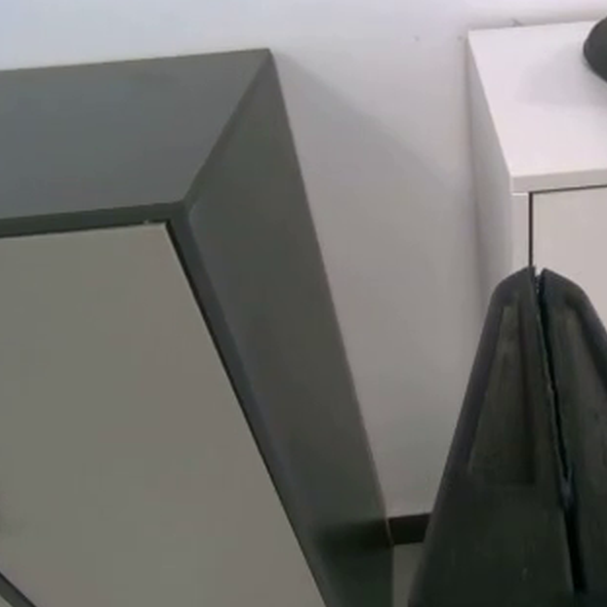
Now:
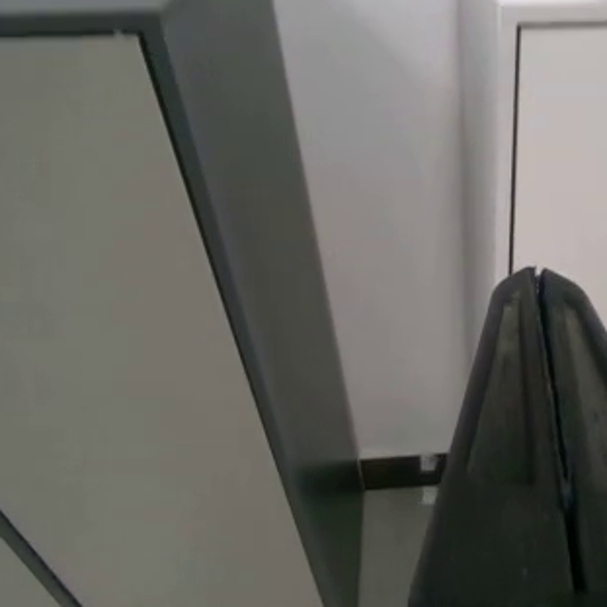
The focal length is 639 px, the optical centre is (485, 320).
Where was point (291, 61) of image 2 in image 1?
[307, 167]
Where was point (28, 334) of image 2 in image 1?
[66, 471]
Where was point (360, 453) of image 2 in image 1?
[387, 512]
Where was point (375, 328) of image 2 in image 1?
[397, 402]
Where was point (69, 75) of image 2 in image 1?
[99, 256]
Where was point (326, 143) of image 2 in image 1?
[344, 238]
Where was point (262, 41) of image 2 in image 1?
[279, 161]
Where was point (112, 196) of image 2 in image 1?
[143, 353]
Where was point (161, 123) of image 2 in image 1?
[187, 290]
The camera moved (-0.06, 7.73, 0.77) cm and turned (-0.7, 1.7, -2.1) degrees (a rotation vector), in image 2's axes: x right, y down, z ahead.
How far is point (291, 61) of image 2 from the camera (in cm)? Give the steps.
Match in image 1: (307, 167)
Lens distortion: small
With the camera's turn undone = (307, 167) rotated by (0.7, -1.7, 2.1) degrees = (292, 151)
Shift in y = 151 − 61 = 90 px
Pixels from centre = 151 − 320 = -169 px
Depth = (focal length × move down − pixels from centre × move ahead) / shift = (639 × 7.73 − (-169) × 0.77) / 90 = (4939.47 − (-130.13)) / 90 = 5069.6 / 90 = 56.3 cm
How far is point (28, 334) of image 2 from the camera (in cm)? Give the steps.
Match in image 1: (66, 471)
Lens distortion: small
With the camera's turn undone = (66, 471) rotated by (0.7, -1.7, 2.1) degrees = (34, 450)
Shift in y = 450 − 334 = 116 px
Pixels from centre = 450 − 320 = 130 px
Depth = (focal length × move down − pixels from centre × move ahead) / shift = (639 × 7.73 − 130 × 0.77) / 116 = (4939.47 − 100.1) / 116 = 4839.37 / 116 = 41.7 cm
